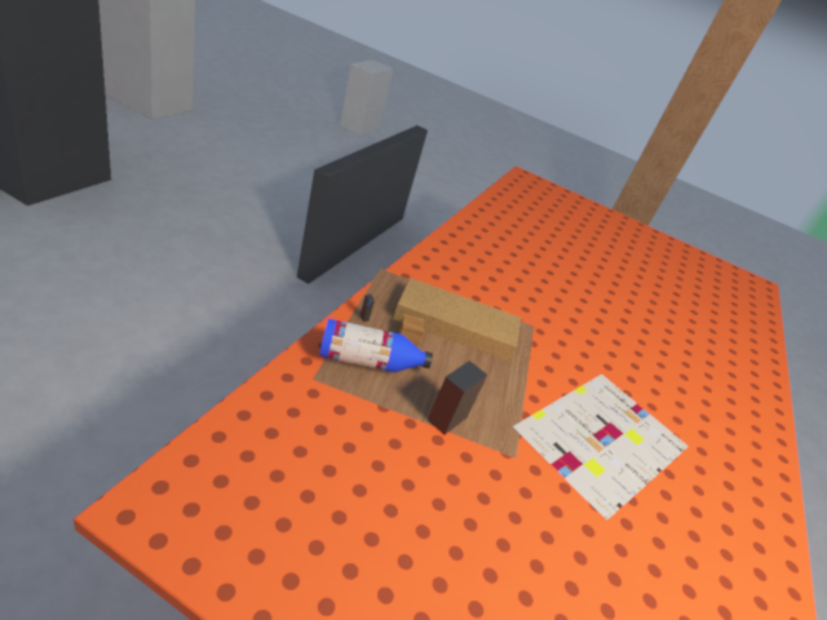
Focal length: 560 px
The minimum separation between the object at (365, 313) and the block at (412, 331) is 62 mm.
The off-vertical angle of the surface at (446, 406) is 0 deg.
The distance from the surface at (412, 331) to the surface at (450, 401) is 210 mm.
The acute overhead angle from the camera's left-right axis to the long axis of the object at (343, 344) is 2 deg.
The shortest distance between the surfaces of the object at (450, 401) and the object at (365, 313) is 241 mm.
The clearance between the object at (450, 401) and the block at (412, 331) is 146 mm.
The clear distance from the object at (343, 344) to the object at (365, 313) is 73 mm.
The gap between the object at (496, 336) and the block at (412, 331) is 16 mm.
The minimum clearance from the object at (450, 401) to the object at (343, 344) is 66 mm.
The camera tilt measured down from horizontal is 36 deg.
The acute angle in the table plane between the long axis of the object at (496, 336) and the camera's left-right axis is 14 deg.
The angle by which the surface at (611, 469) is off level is 0 deg.
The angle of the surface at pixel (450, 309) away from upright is 90 deg.
